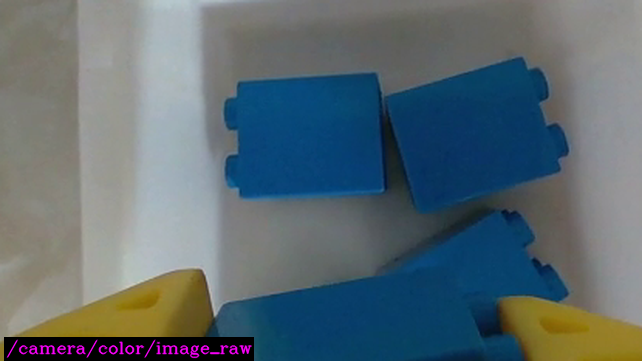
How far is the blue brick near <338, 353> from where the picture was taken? 7.2 cm
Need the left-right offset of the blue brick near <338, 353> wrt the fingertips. 0.3 cm left
